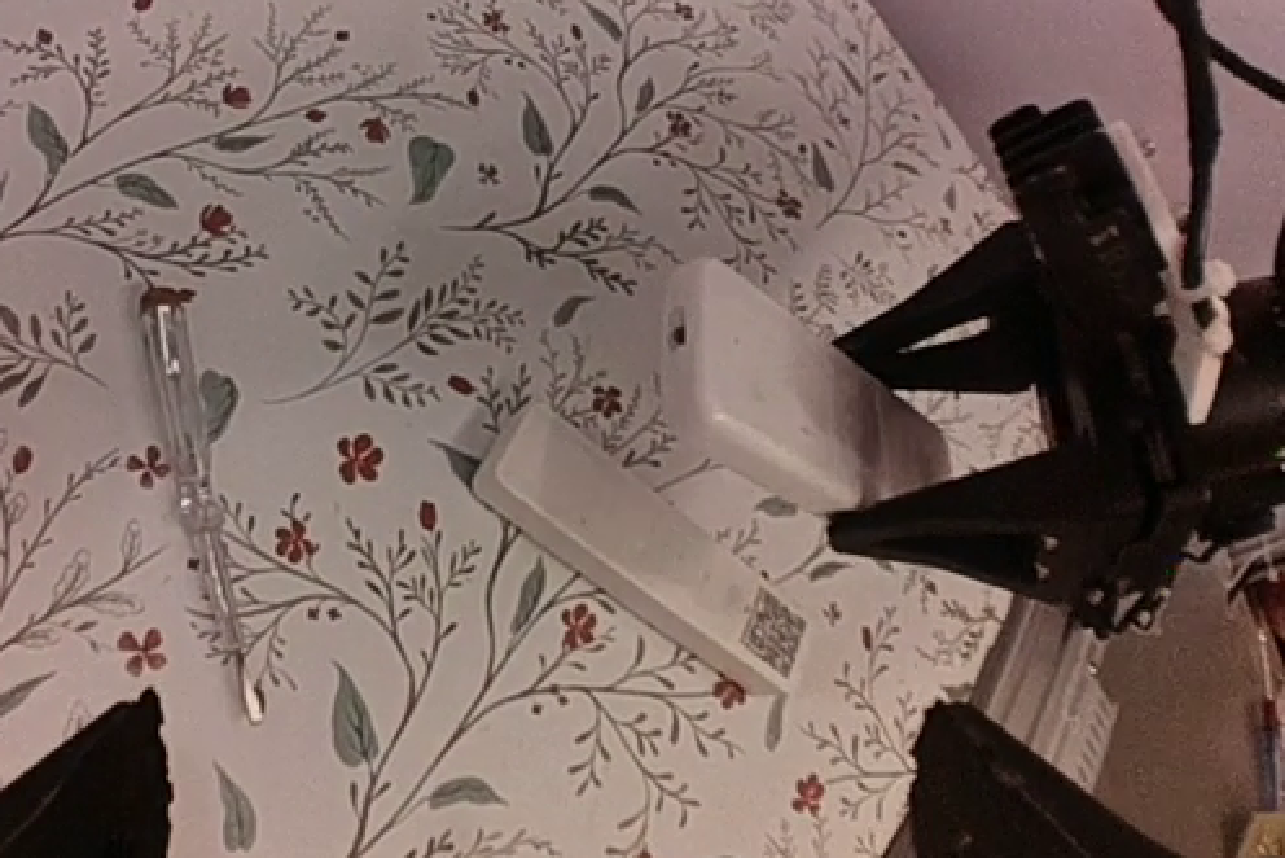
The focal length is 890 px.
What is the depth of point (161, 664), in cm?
22.2
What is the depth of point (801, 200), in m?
0.46
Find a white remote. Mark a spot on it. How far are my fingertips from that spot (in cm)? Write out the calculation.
Where the fingertips would meet: pixel (540, 763), depth ~ 9.4 cm
White remote: pixel (591, 514), depth ~ 29.0 cm
Ahead = object depth - fingertip depth = 29.0 - 9.4 = 19.6 cm
Right of the fingertips ~ 1.8 cm
Down from the fingertips ~ 1.4 cm
Straight-line distance = sqrt(ahead**2 + right**2 + down**2) = sqrt(19.6**2 + 1.8**2 + 1.4**2) = 19.7 cm
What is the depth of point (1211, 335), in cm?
18.0
